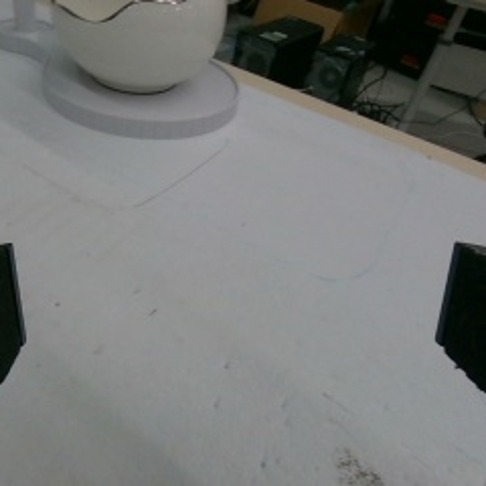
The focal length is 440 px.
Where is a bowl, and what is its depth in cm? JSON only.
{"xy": [142, 43], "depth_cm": 29.9}
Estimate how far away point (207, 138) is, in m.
0.340
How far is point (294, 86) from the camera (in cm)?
176.1
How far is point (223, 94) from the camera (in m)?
0.374
